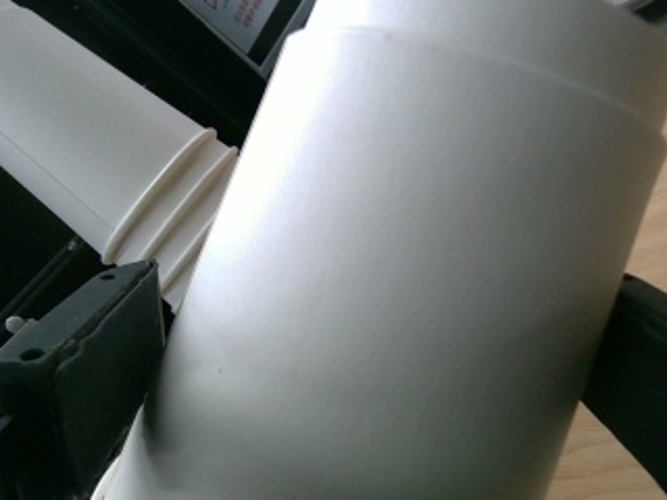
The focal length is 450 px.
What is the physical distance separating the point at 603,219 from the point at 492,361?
26mm

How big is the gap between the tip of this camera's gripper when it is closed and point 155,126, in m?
0.142

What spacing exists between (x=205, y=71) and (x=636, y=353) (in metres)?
1.874

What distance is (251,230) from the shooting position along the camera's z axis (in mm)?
66

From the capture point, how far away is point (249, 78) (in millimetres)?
1755

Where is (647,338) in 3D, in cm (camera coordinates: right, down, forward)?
(4.7, 1.3, 7.0)

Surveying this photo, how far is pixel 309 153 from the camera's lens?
0.062 meters

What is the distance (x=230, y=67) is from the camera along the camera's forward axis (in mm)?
1726

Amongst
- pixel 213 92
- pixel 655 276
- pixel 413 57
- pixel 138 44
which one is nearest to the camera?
pixel 413 57

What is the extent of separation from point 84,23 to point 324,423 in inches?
74.71

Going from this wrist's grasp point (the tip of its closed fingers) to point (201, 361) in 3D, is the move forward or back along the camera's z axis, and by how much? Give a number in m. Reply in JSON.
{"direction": "back", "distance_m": 0.044}

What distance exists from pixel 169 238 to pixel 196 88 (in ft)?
5.304

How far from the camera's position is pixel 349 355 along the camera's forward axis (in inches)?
2.39

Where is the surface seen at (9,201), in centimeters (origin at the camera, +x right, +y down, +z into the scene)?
(-91.8, -13.9, 124.2)

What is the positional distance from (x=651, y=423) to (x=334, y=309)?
5.3 centimetres

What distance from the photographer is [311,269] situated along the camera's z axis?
2.42 inches

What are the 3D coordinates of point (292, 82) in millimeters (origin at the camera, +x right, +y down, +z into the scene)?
(-6, -25, 66)

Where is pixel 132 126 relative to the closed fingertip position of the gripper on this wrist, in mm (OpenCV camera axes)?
(-96, -62, 88)

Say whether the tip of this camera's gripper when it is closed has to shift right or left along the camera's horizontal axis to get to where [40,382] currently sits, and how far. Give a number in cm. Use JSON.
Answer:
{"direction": "left", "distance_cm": 4.1}

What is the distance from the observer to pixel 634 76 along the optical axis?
63mm

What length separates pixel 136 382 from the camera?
77 millimetres

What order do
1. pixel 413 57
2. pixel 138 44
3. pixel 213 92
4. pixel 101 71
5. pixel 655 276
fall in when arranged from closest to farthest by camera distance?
pixel 413 57
pixel 101 71
pixel 655 276
pixel 138 44
pixel 213 92

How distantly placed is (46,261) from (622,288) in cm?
146.7

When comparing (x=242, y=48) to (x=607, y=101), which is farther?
(x=242, y=48)

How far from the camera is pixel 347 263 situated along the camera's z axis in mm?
60

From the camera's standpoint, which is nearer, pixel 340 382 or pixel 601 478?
pixel 340 382

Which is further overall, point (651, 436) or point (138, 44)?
point (138, 44)
